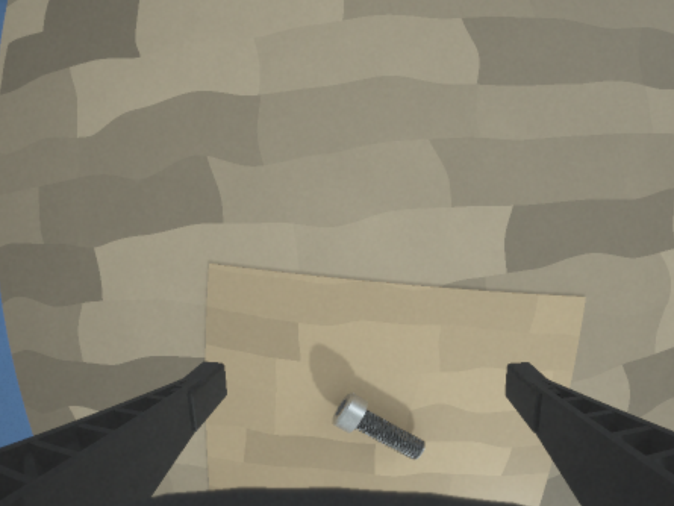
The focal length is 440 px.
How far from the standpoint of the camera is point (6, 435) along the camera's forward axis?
3.714 ft

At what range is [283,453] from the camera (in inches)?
11.47

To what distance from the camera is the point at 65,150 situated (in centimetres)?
28.3

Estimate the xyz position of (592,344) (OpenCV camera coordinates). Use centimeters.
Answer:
(18.2, 6.9, 27.5)

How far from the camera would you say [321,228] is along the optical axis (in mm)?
278

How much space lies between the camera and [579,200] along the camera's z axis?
0.27m

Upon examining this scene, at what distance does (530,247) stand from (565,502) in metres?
0.22

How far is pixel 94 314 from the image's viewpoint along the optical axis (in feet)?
0.96

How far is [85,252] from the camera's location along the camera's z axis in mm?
288

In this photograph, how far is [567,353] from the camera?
0.904 ft

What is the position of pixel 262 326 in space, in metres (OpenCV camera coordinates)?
(-0.049, 0.048, 0.284)
